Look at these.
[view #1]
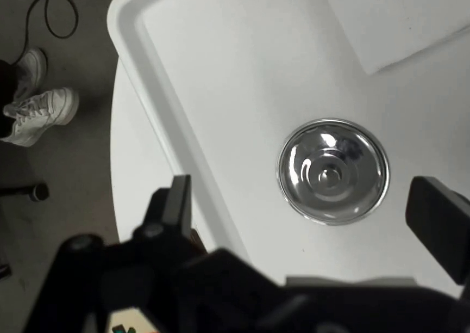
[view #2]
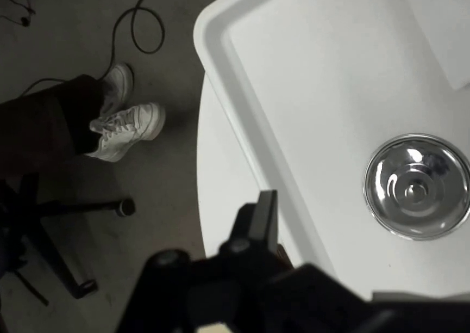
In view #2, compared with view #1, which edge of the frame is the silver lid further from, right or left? left
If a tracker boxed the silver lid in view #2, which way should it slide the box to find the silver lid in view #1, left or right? left
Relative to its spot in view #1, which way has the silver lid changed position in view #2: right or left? right
